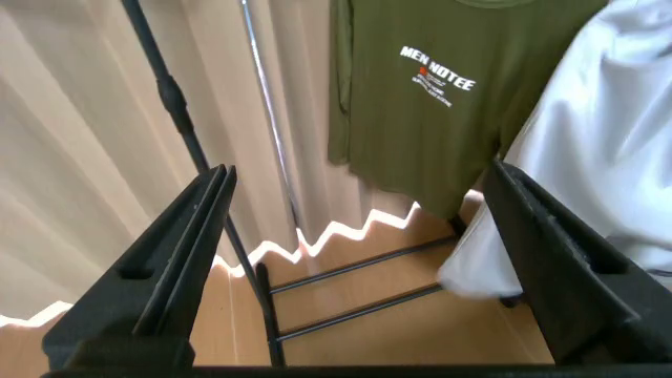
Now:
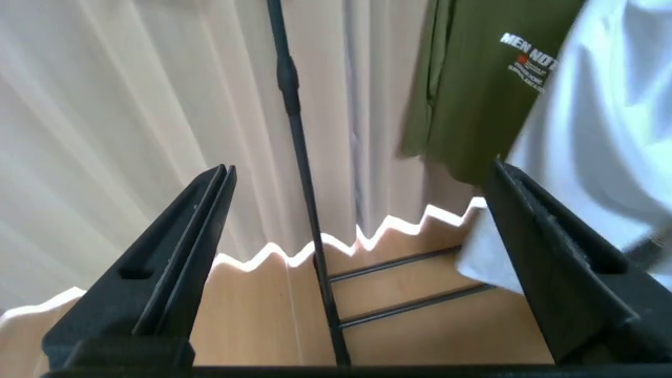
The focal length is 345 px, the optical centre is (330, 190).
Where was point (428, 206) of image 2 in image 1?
[372, 210]
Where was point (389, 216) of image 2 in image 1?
[333, 222]
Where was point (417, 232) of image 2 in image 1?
[362, 237]
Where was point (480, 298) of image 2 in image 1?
[420, 304]
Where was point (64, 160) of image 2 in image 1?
out of view
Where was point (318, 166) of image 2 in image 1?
[248, 178]
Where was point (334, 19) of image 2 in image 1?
[238, 31]
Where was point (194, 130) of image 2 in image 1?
[105, 148]
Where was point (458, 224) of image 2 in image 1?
[402, 227]
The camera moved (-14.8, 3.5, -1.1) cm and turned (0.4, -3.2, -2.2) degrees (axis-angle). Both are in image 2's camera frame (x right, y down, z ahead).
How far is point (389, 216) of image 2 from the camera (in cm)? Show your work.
Same point in image 1: (333, 222)
Lens distortion: small
Without the rotation = (333, 222) rotated by (-0.4, 3.2, 2.2) degrees = (351, 225)
Parallax in x = 351 - 389 = -38 px
Pixels from centre = 351 - 330 = 21 px
Depth = (focal length * move right - pixels from centre * move ahead) / parallax = (345 * (-14.8) - 21 * (-1.1)) / (-38) = (-5106 - (-23.1)) / (-38) = -5082.9 / (-38) = 133.8 cm
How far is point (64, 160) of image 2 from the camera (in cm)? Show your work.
Same point in image 1: out of view, so can't triangulate
Depth ≈ 83.8 cm
